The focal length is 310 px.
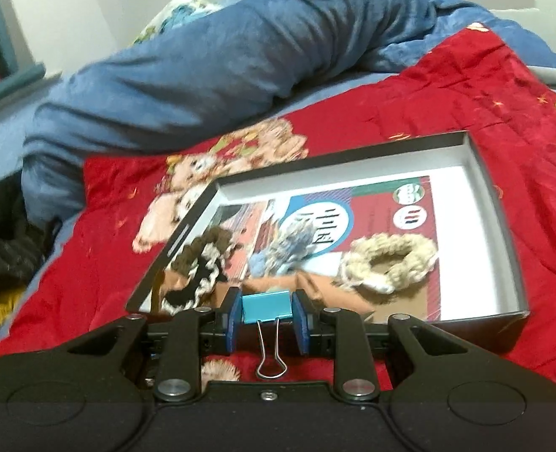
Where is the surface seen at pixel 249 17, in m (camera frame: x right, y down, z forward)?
(-0.056, -0.442, 0.560)

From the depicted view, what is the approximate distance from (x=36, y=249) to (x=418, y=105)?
83.7 centimetres

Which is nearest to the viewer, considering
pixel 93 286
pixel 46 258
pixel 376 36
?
pixel 93 286

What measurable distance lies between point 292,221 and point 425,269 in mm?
160

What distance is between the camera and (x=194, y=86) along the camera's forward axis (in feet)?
2.01

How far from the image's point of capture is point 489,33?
0.43 meters

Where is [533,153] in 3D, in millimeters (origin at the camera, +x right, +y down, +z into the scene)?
(281, -77, 253)

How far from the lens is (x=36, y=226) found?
2.170 feet

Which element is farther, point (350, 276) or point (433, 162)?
point (433, 162)

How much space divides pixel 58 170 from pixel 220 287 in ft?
2.22

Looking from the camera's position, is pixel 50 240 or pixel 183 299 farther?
pixel 50 240

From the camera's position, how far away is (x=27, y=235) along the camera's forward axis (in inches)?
24.43

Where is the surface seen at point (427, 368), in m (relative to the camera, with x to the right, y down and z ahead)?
(0.033, 0.032, 0.059)

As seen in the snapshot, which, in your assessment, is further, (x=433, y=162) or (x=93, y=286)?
(x=93, y=286)

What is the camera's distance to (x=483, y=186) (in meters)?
0.23

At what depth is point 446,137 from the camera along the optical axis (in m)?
0.28

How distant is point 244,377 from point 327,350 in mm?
142

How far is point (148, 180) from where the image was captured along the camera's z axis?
2.029 feet

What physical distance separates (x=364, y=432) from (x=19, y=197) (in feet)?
3.15

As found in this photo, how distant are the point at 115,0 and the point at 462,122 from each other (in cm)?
153.1

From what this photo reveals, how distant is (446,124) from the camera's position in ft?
1.20

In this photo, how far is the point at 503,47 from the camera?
0.40 metres

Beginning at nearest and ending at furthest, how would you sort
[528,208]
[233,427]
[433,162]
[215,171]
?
[233,427] → [528,208] → [433,162] → [215,171]
